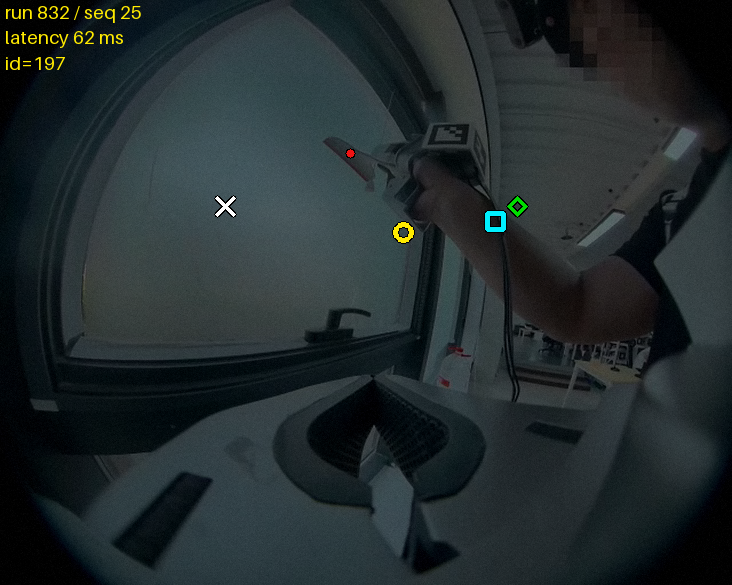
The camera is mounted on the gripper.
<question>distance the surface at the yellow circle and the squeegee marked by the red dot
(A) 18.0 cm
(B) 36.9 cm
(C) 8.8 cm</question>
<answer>B</answer>
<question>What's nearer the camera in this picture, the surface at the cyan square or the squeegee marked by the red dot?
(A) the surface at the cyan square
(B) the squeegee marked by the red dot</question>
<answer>A</answer>
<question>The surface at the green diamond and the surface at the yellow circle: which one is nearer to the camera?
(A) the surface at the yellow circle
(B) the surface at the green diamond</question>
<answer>A</answer>
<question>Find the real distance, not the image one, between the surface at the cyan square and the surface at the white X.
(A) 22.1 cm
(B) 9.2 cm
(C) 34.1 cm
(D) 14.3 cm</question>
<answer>C</answer>
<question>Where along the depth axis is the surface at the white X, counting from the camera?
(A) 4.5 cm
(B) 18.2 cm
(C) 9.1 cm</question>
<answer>B</answer>
